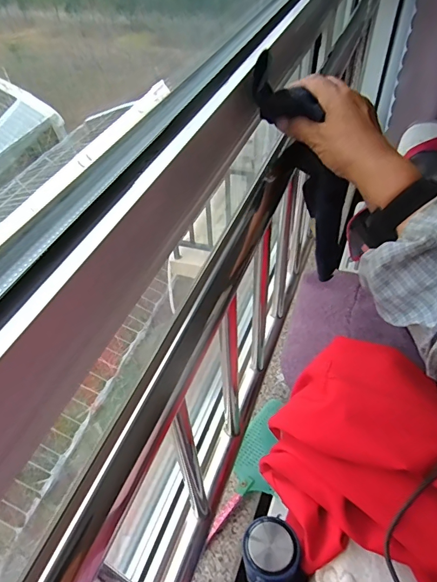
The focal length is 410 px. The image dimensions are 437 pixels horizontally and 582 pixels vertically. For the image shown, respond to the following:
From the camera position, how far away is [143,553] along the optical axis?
1.916 feet

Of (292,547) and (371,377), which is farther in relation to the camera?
(371,377)

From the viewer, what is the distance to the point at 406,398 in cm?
45.6

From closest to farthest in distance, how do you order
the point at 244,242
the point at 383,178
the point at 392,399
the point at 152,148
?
the point at 152,148 → the point at 383,178 → the point at 244,242 → the point at 392,399

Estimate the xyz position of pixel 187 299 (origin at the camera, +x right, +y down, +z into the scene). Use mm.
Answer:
(-26, 8, 340)

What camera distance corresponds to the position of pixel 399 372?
0.48 meters

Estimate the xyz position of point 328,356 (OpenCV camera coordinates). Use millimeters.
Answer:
(142, 85, 530)

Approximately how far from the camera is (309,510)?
0.46 m

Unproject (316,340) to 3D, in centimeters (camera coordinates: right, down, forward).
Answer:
(14.7, 7.6, 61.6)

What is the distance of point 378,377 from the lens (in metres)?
0.48

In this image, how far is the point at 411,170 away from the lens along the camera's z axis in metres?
0.36

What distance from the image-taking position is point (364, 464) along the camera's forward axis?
1.420 ft

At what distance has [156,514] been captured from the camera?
0.63m

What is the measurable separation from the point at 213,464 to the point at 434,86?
1111 mm

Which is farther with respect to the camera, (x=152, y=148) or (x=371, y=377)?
(x=371, y=377)

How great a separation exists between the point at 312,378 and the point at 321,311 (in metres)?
0.14

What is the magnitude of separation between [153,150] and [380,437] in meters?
0.36

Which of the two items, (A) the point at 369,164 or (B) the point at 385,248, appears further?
(A) the point at 369,164

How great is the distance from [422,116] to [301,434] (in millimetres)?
1058

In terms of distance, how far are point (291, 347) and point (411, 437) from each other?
0.815 ft

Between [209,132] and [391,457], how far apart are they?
0.42 metres

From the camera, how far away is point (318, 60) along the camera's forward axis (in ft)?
2.81

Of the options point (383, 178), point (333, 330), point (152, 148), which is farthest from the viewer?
point (333, 330)
